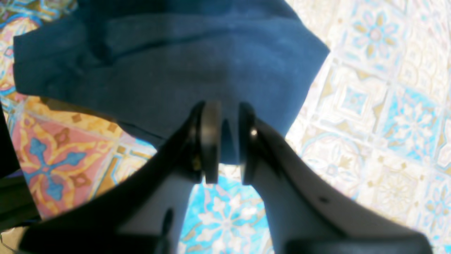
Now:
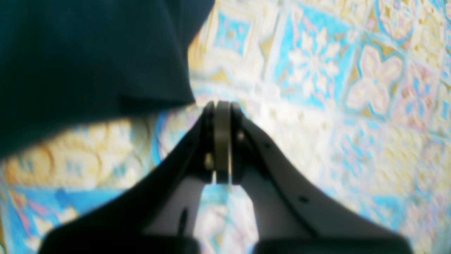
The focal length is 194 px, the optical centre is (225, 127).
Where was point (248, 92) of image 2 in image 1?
[363, 140]
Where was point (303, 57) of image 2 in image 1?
[405, 121]
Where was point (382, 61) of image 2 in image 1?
out of view
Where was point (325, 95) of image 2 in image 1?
[423, 152]
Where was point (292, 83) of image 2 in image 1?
[397, 138]
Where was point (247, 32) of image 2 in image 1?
[364, 100]
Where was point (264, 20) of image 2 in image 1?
[376, 93]
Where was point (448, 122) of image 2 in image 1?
out of view
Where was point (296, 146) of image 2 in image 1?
[399, 191]
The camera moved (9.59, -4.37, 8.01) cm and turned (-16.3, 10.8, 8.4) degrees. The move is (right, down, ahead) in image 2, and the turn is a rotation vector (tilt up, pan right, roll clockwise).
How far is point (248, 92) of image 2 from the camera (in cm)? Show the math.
Match in image 1: (363, 140)
Lens distortion: small
Without the rotation = (363, 140) rotated by (16.3, -10.8, -8.4) degrees = (314, 69)
Parallax in x = 314 - 248 = 66 px
Pixels from centre = 314 - 225 = 89 px
Depth = (focal length × move right - pixels from centre × move ahead) / parallax = (194 × 9.59 - 89 × 8.01) / 66 = (1860.46 - 712.89) / 66 = 1147.57 / 66 = 17.4 cm
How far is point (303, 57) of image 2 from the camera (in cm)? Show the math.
Match in image 1: (405, 121)
Lens distortion: small
Without the rotation = (405, 121) rotated by (16.3, -10.8, -8.4) degrees = (349, 46)
Parallax in x = 349 - 303 = 46 px
Pixels from centre = 349 - 225 = 124 px
Depth = (focal length × move right - pixels from centre × move ahead) / parallax = (194 × 9.59 - 124 × 8.01) / 46 = (1860.46 - 993.24) / 46 = 867.22 / 46 = 18.9 cm
